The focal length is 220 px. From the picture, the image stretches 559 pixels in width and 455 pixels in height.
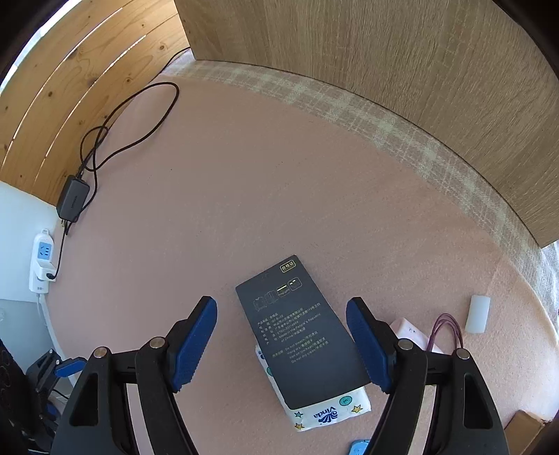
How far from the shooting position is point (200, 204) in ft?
0.592

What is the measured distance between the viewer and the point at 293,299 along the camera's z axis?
13.3 centimetres

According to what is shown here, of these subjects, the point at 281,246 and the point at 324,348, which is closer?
the point at 324,348

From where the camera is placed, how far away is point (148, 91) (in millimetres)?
254

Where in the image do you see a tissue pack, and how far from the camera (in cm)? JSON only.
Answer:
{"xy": [328, 413], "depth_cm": 10.4}

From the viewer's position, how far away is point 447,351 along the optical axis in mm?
116

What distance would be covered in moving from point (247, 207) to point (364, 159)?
10.4 cm

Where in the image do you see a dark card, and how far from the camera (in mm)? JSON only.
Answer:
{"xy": [300, 336], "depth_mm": 117}

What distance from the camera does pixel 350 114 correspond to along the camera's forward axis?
16.9 cm

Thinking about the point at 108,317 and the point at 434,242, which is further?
the point at 108,317

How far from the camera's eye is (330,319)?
11.6 cm

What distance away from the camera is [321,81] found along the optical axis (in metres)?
0.182

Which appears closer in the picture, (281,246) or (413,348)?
(413,348)

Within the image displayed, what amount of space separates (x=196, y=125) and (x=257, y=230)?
0.493 feet

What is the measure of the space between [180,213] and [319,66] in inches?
8.04

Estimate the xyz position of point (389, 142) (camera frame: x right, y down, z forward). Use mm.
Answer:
(95, -87, 156)

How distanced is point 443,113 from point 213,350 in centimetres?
28.0

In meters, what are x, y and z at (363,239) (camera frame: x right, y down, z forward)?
(0.060, -0.003, 0.147)

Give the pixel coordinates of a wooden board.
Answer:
(384, 52)

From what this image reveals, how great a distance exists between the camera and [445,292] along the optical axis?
0.413 ft
